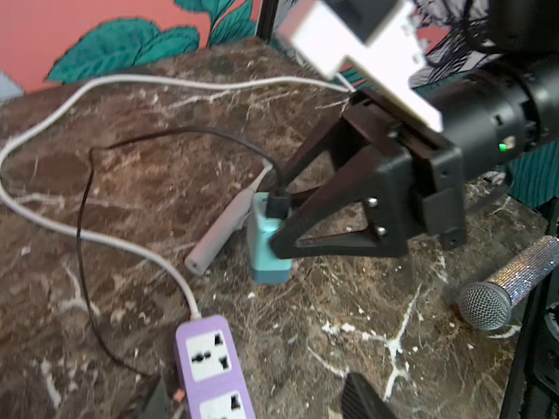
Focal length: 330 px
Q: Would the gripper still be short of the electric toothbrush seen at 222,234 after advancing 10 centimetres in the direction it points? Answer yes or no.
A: Yes.
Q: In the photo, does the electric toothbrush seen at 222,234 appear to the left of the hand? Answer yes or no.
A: Yes.
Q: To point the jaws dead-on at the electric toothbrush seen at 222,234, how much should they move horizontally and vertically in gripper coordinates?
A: 3.5 centimetres left, 11.4 centimetres down.
